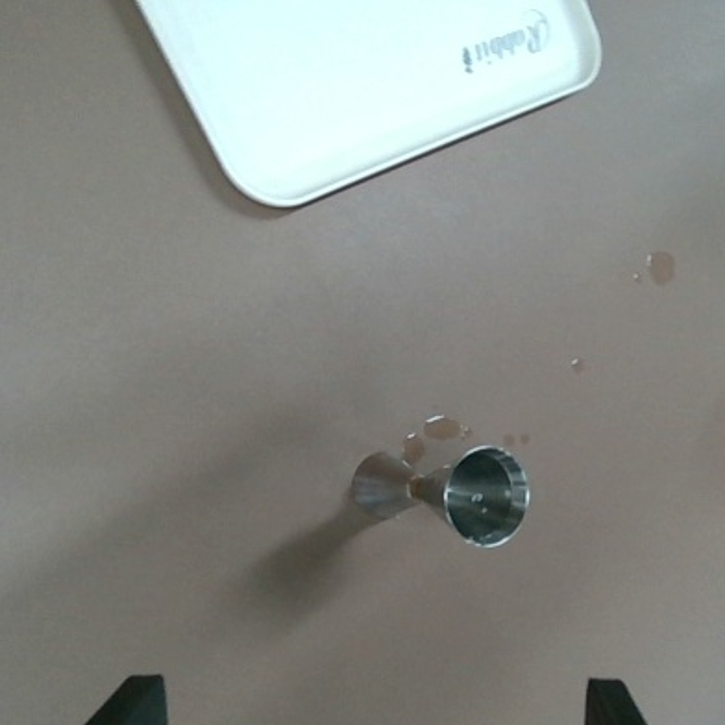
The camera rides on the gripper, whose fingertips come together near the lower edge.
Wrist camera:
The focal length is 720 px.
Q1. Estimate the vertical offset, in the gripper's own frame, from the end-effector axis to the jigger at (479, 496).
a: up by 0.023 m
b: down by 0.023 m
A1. a

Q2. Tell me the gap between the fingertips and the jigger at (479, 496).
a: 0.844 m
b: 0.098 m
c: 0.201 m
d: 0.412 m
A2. c

